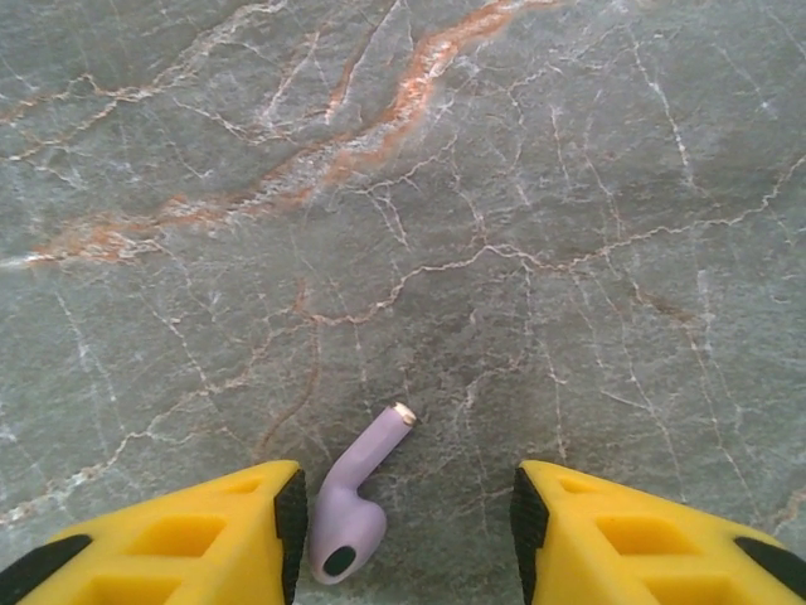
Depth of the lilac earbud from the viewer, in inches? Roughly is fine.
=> Approximately 4 in
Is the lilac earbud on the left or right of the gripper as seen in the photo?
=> Left
